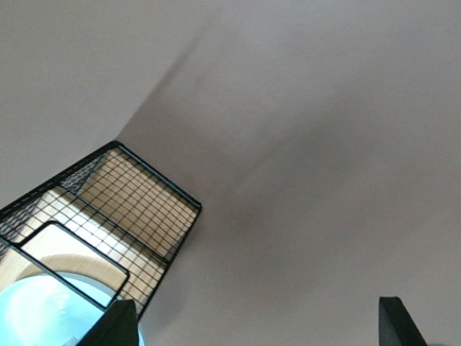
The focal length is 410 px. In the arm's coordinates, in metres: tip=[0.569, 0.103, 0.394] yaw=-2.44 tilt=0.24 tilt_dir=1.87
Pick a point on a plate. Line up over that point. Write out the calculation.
Plate: pixel (35, 318)
Where the gripper would land: (303, 100)
Gap right in the image ~ -0.304 m
Gap up in the image ~ -0.224 m
Image right, in the arm's axes = (cos(yaw), sin(yaw)) = (cos(-2.44), sin(-2.44)) = (-0.764, -0.645)
Image up, in the arm's axes = (-sin(yaw), cos(yaw)) = (0.645, -0.764)
Move = gap right * image right + gap up * image up = -0.304 * (-0.764, -0.645) + (-0.224) * (0.645, -0.764) = (0.088, 0.367) m
Target = tip + move = (0.569, 0.103) + (0.088, 0.367) = (0.657, 0.470) m
Length of the move = sqrt(0.088**2 + 0.367**2) = 0.377 m
Lined up to begin with (within 0.02 m)? 0.377 >= 0.02, so no
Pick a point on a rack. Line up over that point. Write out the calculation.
Rack: pixel (72, 229)
Where the gripper would land: (303, 100)
Gap right in the image ~ -0.232 m
Gap up in the image ~ -0.101 m
Image right, in the arm's axes = (cos(yaw), sin(yaw)) = (cos(-2.44), sin(-2.44)) = (-0.764, -0.645)
Image up, in the arm's axes = (-sin(yaw), cos(yaw)) = (0.645, -0.764)
Move = gap right * image right + gap up * image up = -0.232 * (-0.764, -0.645) + (-0.101) * (0.645, -0.764) = (0.112, 0.227) m
Target = tip + move = (0.569, 0.103) + (0.112, 0.227) = (0.681, 0.330) m
Length of the move = sqrt(0.112**2 + 0.227**2) = 0.253 m
Lined up to begin with (within 0.02 m)? 0.253 >= 0.02, so no
